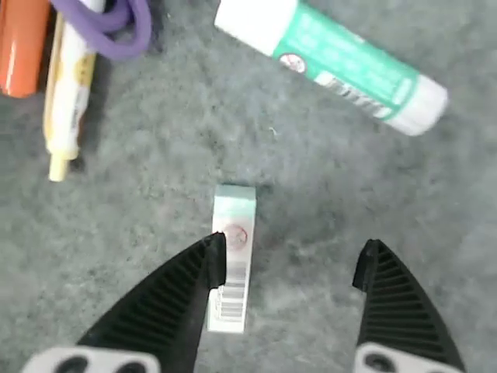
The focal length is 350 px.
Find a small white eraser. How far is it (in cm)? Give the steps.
Pixel: (233, 256)
Endpoints: (224, 333), (236, 185)
Span in the image = √((236 - 224)² + (333 - 185)²) = 148 px
Real span ≈ 6.3 cm
Depth = focal length × real span / span in the image = 350 × 6.3 / 148 = 14.9 cm
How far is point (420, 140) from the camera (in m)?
0.145
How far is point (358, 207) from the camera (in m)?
0.152
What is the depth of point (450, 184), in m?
0.152
